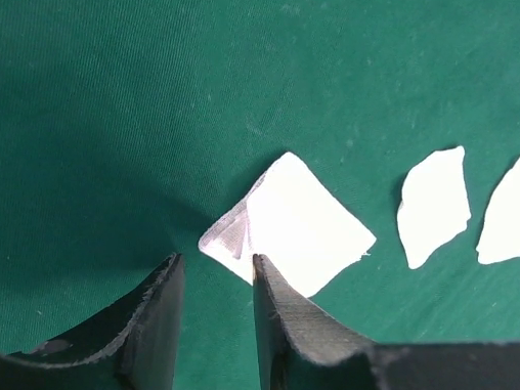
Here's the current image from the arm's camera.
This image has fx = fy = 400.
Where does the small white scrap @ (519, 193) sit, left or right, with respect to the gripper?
My answer: right.
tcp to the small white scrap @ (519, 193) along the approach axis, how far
That'd be 8.5 cm.
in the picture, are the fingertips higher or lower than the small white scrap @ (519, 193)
The fingertips are lower in the picture.
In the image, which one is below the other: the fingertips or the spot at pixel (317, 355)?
The spot at pixel (317, 355) appears below the fingertips in the image.
